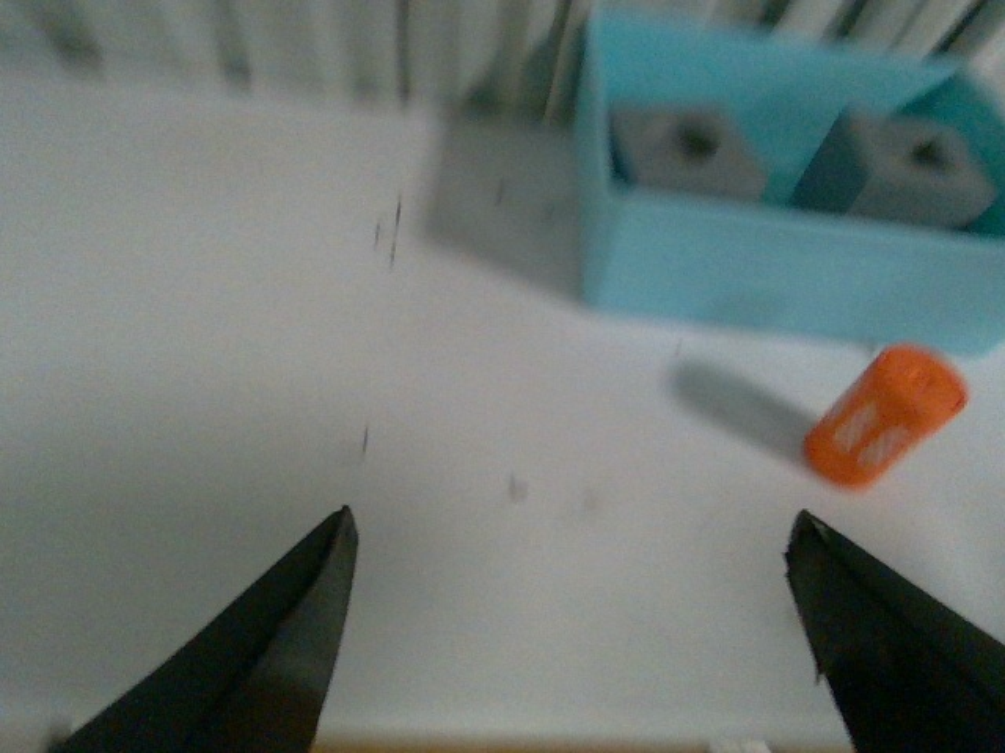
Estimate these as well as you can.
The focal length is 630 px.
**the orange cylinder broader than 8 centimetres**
no

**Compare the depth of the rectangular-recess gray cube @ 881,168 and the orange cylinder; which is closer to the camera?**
The orange cylinder, by the look of it.

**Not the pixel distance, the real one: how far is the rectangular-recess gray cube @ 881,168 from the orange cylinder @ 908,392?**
Best guess: 19.5 centimetres.

